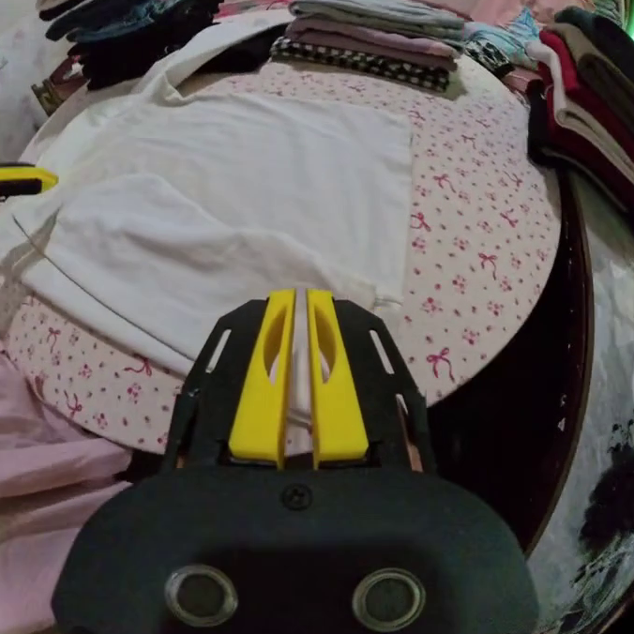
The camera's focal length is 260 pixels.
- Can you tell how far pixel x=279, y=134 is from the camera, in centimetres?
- roughly 36cm
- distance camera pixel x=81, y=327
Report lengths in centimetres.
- roughly 26cm
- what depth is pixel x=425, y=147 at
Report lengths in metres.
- roughly 0.36m
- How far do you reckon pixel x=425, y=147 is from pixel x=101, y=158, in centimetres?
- roughly 62cm
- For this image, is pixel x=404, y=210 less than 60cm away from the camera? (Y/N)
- Y
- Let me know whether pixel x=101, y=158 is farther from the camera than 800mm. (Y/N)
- N
